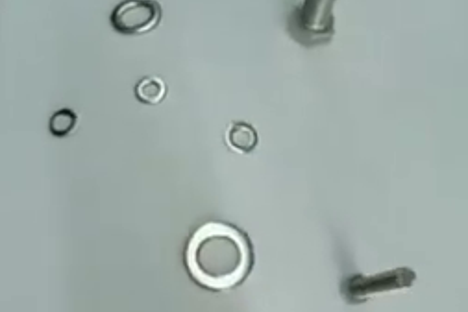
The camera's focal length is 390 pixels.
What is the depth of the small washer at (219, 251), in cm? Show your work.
True span ≈ 3.5 cm
Edges: (219, 222), (219, 290)
Span in pixels = 290 - 222 = 68 px
Distance = focal length · true span / span in pixels = 390 · 3.5 / 68 = 20.1 cm
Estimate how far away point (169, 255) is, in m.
0.200
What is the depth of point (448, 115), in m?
0.225
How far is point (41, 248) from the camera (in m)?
0.201
